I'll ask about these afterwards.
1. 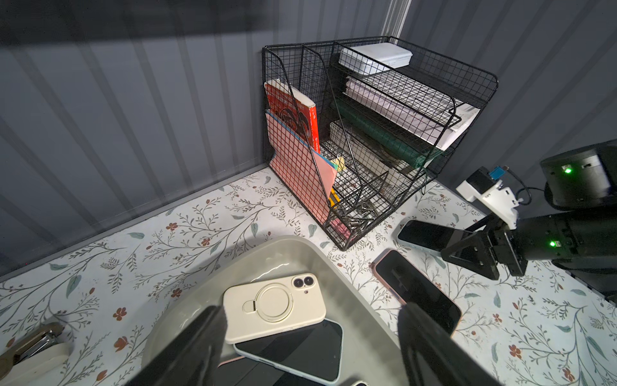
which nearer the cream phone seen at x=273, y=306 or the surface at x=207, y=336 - the surface at x=207, y=336
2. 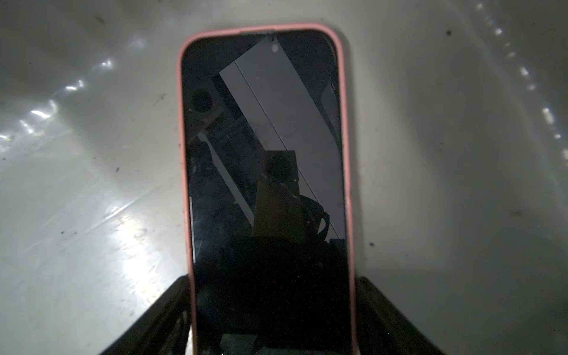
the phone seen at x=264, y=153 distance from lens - 9 centimetres
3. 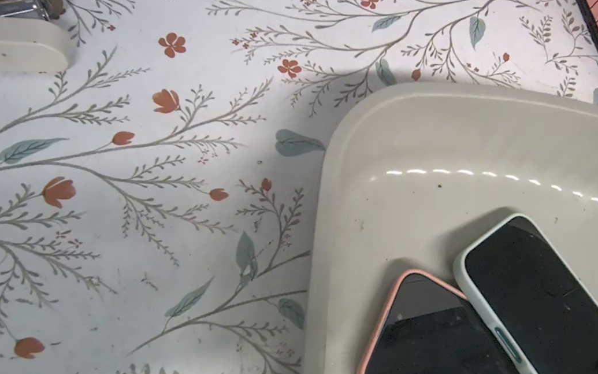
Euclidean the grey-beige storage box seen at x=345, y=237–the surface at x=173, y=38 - 17 centimetres
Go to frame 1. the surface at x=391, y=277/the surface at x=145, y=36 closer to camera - the surface at x=145, y=36
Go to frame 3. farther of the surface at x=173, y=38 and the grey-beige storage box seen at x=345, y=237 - the surface at x=173, y=38
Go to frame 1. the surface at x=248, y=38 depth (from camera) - 39 centimetres
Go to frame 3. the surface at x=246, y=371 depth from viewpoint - 20 centimetres
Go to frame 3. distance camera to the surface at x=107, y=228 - 23 centimetres
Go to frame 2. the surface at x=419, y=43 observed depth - 10 centimetres
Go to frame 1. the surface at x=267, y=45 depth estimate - 40 centimetres
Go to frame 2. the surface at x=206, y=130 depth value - 9 centimetres
